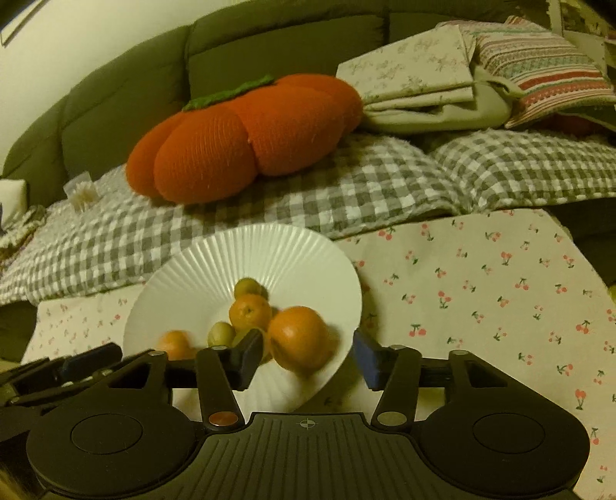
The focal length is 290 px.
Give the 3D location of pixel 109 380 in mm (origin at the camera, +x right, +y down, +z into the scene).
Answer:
(-58, 33, 64)

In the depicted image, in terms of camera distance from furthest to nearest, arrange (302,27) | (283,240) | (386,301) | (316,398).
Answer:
(302,27) → (283,240) → (386,301) → (316,398)

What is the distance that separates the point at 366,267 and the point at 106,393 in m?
0.25

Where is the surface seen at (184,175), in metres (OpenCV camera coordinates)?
(-0.138, -0.101, 0.288)

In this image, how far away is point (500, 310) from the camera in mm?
208

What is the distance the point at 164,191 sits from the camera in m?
0.30

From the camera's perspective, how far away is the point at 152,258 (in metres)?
0.33

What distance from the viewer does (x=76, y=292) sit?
13.79 inches

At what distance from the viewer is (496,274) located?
0.23 meters

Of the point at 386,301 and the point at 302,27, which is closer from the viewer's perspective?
the point at 386,301

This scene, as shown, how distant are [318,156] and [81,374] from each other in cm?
31.5

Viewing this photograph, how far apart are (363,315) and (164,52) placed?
0.95m

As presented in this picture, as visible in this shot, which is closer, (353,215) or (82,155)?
(353,215)

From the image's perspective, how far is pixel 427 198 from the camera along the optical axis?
0.28 metres

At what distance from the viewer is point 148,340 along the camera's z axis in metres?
0.23

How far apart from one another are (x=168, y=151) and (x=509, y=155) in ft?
1.46

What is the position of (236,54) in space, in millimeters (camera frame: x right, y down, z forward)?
(-205, -597, 628)

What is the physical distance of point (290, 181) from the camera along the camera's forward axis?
1.139ft

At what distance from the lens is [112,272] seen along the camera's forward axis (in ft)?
1.10

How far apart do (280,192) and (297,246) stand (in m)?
0.10

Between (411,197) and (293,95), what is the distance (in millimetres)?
181

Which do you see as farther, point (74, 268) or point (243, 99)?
point (74, 268)

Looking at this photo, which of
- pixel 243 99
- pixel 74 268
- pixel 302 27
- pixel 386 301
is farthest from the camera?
pixel 302 27
